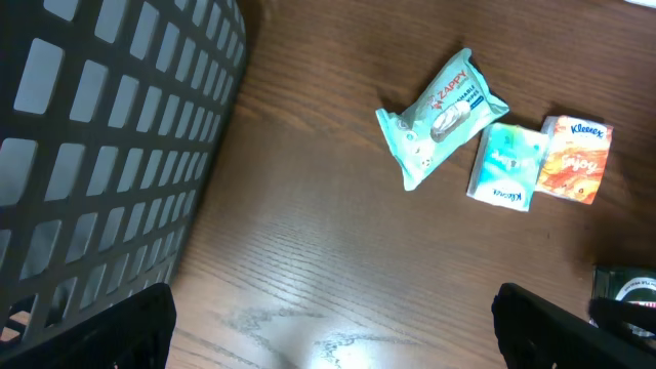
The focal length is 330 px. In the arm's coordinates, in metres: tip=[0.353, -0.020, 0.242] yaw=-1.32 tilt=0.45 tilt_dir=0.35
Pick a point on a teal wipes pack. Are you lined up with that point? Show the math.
Teal wipes pack: pixel (456, 108)
Spot straight below the gripper: (341, 216)
Gap right in the image ≈ 0.101 m
Gap up in the image ≈ 0.102 m
Image right, in the arm's axes = (cos(yaw), sin(yaw)) = (cos(-1.32), sin(-1.32)) = (0.248, -0.969)
Image up, in the arm's axes = (-sin(yaw), cos(yaw)) = (0.969, 0.248)
Move = gap right * image right + gap up * image up = 0.101 * (0.248, -0.969) + 0.102 * (0.969, 0.248) = (0.124, -0.073) m
Target = tip + move = (0.353, -0.020) + (0.124, -0.073) = (0.477, -0.093) m
Distance to move = sqrt(0.124^2 + (-0.073)^2) = 0.144 m
Lined up (within 0.02 m)? 0.144 >= 0.02, so no
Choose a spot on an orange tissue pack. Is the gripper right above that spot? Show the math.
Orange tissue pack: pixel (575, 162)
Spot straight below the gripper: (341, 216)
Gap right in the image ≈ 0.210 m
Gap up in the image ≈ 0.056 m
Image right, in the arm's axes = (cos(yaw), sin(yaw)) = (cos(-1.32), sin(-1.32)) = (0.248, -0.969)
Image up, in the arm's axes = (-sin(yaw), cos(yaw)) = (0.969, 0.248)
Move = gap right * image right + gap up * image up = 0.210 * (0.248, -0.969) + 0.056 * (0.969, 0.248) = (0.106, -0.190) m
Target = tip + move = (0.353, -0.020) + (0.106, -0.190) = (0.459, -0.210) m
Distance to move = sqrt(0.106^2 + (-0.190)^2) = 0.218 m
Lined up (within 0.02 m)? 0.218 >= 0.02, so no
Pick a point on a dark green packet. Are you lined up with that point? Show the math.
Dark green packet: pixel (625, 283)
Spot straight below the gripper: (341, 216)
Gap right in the image ≈ 0.263 m
Gap up in the image ≈ -0.056 m
Image right, in the arm's axes = (cos(yaw), sin(yaw)) = (cos(-1.32), sin(-1.32)) = (0.248, -0.969)
Image up, in the arm's axes = (-sin(yaw), cos(yaw)) = (0.969, 0.248)
Move = gap right * image right + gap up * image up = 0.263 * (0.248, -0.969) + (-0.056) * (0.969, 0.248) = (0.011, -0.269) m
Target = tip + move = (0.353, -0.020) + (0.011, -0.269) = (0.364, -0.289) m
Distance to move = sqrt(0.011^2 + (-0.269)^2) = 0.269 m
Lined up (within 0.02 m)? 0.269 >= 0.02, so no
